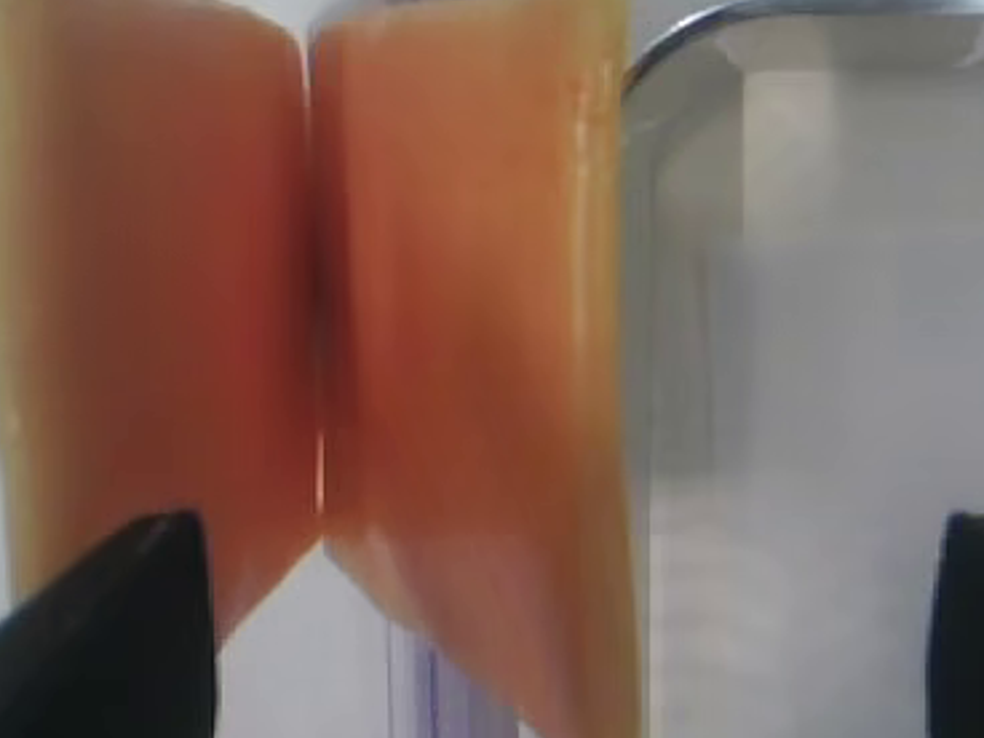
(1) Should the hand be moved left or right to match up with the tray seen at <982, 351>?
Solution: The tray seen at <982, 351>? right.
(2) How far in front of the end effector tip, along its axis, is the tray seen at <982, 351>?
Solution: The tray seen at <982, 351> is 8.6 centimeters ahead.
